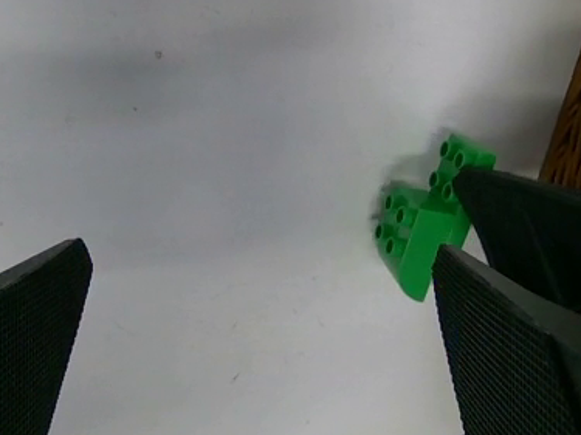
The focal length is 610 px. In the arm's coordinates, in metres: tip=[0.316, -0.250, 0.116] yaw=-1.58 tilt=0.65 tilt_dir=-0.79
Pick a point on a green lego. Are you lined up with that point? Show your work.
Green lego: pixel (420, 222)
Where the gripper would land if it went straight down: (140, 122)
Error right in the image ≈ 0.121 m
Error up in the image ≈ -0.059 m
Image right, in the arm's axes = (cos(yaw), sin(yaw)) = (cos(-1.58), sin(-1.58)) = (-0.009, -1.000)
Image up, in the arm's axes = (-sin(yaw), cos(yaw)) = (1.000, -0.009)
Move = error right × image right + error up × image up = 0.121 × (-0.009, -1.000) + (-0.059) × (1.000, -0.009) = (-0.060, -0.120) m
Target = tip + move = (0.316, -0.250) + (-0.060, -0.120) = (0.256, -0.370) m
Length of the move = √((-0.060)² + (-0.120)²) = 0.134 m
Lined up (within 0.02 m)? 0.134 ≥ 0.02, so no
